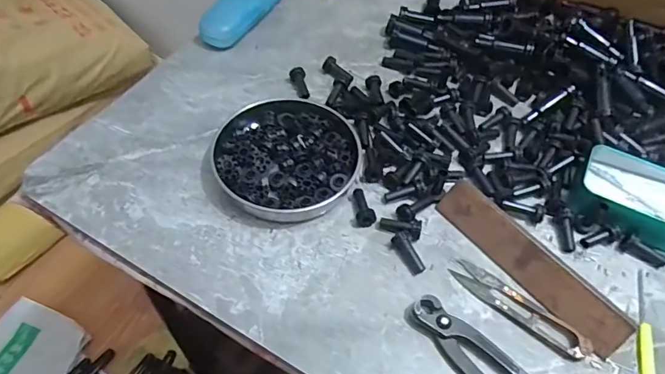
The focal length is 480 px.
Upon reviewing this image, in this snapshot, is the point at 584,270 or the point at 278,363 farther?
the point at 584,270

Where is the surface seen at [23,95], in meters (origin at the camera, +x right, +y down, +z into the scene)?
(-0.707, -0.209, 1.087)

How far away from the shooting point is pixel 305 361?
1.208 ft

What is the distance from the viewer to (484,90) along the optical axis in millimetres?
554

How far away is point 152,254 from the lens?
419 millimetres

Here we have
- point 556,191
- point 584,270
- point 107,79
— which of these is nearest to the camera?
point 584,270

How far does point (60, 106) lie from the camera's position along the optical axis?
1.169m

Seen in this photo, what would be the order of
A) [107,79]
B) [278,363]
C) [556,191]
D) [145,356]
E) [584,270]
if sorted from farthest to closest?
[107,79] → [145,356] → [556,191] → [584,270] → [278,363]

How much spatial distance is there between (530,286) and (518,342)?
0.050 meters

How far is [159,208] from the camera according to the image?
446mm

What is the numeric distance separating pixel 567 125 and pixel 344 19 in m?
0.311

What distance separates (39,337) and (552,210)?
1.228m

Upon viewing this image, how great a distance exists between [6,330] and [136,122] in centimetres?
98.8

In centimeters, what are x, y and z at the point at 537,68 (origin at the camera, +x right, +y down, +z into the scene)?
(24.0, -13.9, 57.0)

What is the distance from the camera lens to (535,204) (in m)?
0.467

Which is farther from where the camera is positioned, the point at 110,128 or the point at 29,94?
the point at 29,94

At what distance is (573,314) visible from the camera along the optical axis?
39.2 centimetres

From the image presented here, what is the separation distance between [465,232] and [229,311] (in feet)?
0.723

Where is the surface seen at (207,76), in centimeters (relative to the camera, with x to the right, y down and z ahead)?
(-14.6, -12.9, 56.0)

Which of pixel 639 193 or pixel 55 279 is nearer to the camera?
pixel 639 193

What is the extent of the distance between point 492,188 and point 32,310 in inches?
47.26

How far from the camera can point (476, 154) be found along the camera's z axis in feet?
1.639

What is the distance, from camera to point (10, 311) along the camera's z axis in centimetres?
117.9
